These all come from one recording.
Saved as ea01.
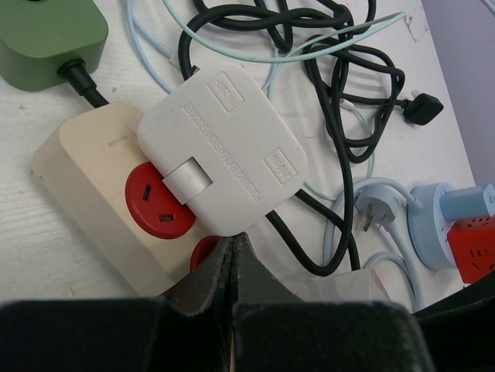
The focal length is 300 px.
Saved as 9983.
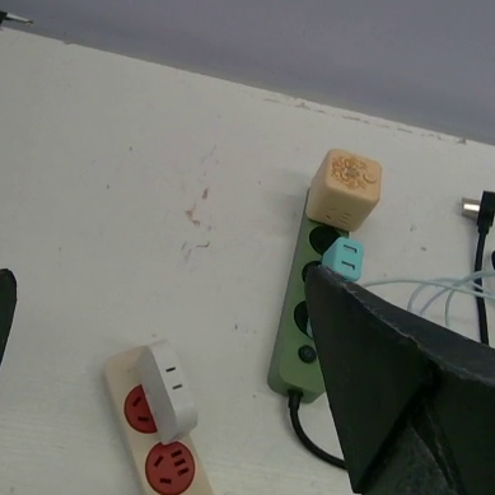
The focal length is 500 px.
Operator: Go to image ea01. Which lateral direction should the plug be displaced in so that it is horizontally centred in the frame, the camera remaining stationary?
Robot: left
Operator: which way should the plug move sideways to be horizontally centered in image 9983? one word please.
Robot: right
